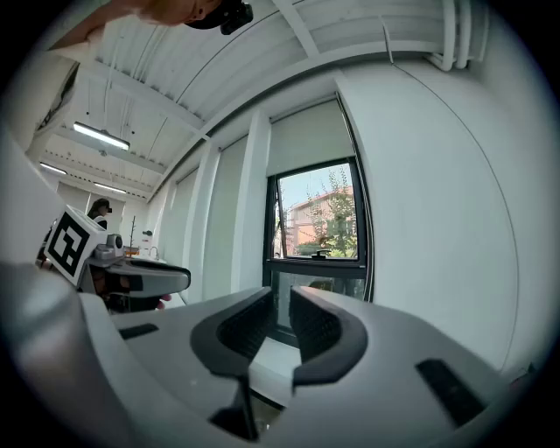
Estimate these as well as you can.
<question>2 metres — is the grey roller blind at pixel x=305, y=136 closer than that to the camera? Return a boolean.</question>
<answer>true</answer>
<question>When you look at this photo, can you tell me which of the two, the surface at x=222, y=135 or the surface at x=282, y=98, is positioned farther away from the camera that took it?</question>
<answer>surface at x=222, y=135</answer>
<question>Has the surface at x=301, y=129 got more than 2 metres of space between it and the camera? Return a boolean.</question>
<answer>false</answer>
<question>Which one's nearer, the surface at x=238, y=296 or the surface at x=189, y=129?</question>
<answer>surface at x=238, y=296</answer>
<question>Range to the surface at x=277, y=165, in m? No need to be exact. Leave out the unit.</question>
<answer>1.08</answer>
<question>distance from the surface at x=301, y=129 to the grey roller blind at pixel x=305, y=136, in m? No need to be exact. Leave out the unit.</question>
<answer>0.12</answer>
